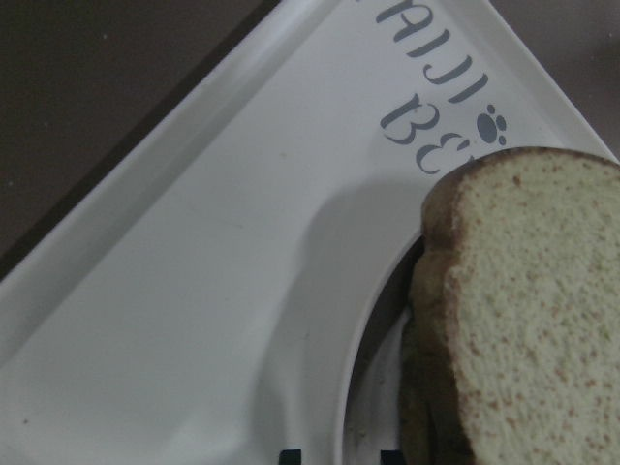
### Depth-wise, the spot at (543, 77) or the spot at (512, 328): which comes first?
the spot at (512, 328)

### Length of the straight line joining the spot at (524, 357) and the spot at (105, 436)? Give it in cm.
13.2 centimetres

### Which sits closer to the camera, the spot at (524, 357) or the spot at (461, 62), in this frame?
the spot at (524, 357)

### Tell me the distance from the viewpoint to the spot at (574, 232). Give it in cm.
15.1 centimetres

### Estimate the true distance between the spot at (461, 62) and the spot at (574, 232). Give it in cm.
10.6 centimetres

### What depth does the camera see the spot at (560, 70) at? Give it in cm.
24.6 centimetres

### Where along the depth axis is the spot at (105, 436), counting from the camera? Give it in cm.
14.0 centimetres

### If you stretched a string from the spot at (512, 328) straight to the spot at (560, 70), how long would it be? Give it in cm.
17.7 centimetres

